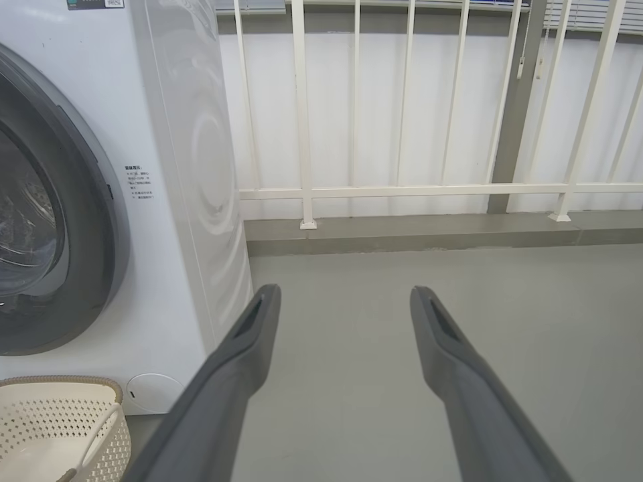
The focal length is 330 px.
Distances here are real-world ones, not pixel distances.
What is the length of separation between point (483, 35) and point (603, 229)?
866 millimetres

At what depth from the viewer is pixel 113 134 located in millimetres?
410

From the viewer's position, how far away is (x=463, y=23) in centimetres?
105.9

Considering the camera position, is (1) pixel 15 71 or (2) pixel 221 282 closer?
(1) pixel 15 71

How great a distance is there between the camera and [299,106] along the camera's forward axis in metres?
1.079

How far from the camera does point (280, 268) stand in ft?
3.869

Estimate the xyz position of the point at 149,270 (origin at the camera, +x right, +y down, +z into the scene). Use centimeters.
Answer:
(-25.0, 4.4, 48.6)

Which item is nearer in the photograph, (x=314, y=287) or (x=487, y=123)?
(x=314, y=287)

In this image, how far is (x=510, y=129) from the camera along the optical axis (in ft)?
4.071

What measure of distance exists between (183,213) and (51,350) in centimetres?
32.6

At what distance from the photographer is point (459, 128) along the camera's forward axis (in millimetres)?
1228

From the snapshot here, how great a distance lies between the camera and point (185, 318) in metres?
0.521

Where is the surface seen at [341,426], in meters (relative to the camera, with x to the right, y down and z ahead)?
(0.037, 0.338, 0.596)

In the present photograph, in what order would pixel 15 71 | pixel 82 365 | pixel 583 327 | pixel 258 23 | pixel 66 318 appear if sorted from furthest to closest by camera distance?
1. pixel 258 23
2. pixel 583 327
3. pixel 82 365
4. pixel 66 318
5. pixel 15 71

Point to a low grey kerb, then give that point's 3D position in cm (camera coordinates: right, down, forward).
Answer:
(477, 231), at (62.3, -3.8, 128.9)

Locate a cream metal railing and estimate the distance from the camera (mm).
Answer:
[402, 191], 1250 mm

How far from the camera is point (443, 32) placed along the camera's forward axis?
1.103 metres

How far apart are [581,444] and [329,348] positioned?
507 mm

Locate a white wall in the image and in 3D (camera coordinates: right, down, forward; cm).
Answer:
(442, 100), at (44.6, -52.0, 118.8)

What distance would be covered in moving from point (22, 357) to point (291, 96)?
993 millimetres
